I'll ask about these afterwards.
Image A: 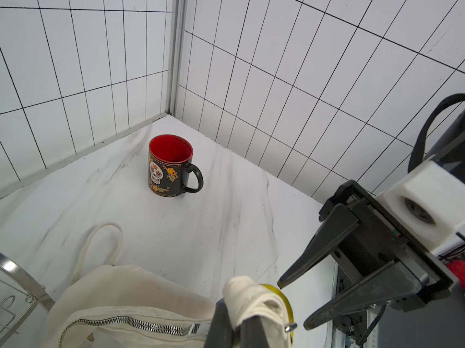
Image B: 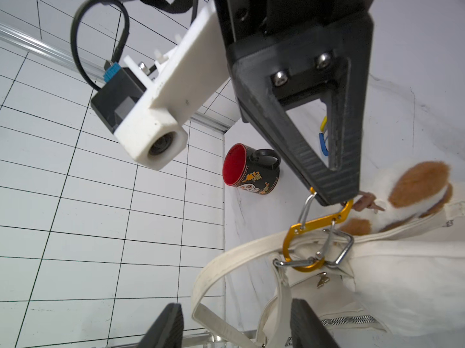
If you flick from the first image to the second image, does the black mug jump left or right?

Right

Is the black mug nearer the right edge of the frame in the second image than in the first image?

Yes

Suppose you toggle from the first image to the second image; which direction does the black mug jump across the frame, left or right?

Right

